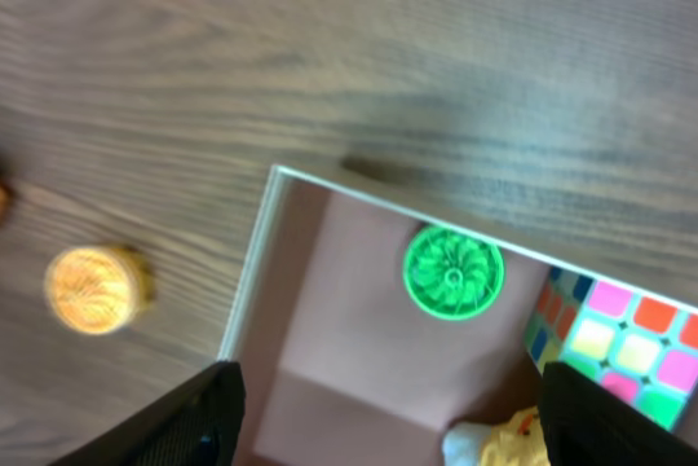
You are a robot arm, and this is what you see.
Query: Suppose the green finned wheel toy gets carried past the colour cube near x=639, y=343 to its far side. Would it go right or left across the image?
Result: Right.
Query: Were the wrist camera rolled upside down about its lens axis, would the green finned wheel toy show up to the left or right of the colour cube near x=639, y=343?
Result: Right.
